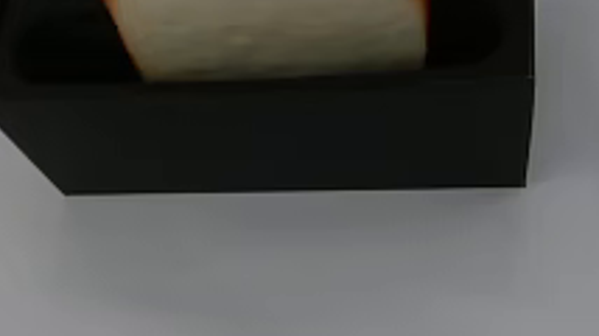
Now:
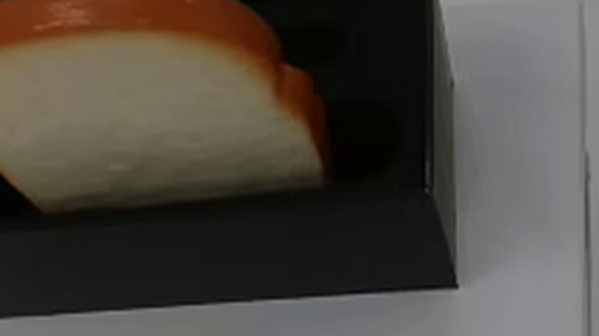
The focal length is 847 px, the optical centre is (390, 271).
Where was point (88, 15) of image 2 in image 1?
out of view
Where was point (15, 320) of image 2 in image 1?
[93, 198]
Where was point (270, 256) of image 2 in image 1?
[363, 140]
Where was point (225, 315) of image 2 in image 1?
[302, 202]
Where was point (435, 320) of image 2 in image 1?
[504, 216]
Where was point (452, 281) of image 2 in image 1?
[521, 181]
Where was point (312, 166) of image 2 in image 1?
[418, 52]
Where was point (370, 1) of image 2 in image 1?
out of view
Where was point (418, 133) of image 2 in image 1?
[521, 26]
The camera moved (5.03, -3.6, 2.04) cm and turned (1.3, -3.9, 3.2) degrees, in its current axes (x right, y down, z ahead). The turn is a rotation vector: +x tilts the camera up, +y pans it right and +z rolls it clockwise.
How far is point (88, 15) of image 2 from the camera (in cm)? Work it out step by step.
Same point in image 1: out of view, so can't triangulate
Depth by eye ≈ 22.1 cm
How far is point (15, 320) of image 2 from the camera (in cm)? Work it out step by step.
Same point in image 1: (93, 198)
Lens distortion: small
Without the rotation = (93, 198) rotated by (-1.3, 3.9, -3.2) degrees = (154, 233)
Disparity in x = 154 − 15 = 139 px
Pixels from centre = 154 − 390 = -236 px
Depth = (focal length × move right − pixels from centre × move ahead) ÷ disparity = (847 × 5.03 − (-236) × 2.04) ÷ 139 = (4260.41 − (-481.44)) ÷ 139 = 4741.85 ÷ 139 = 34.1 cm
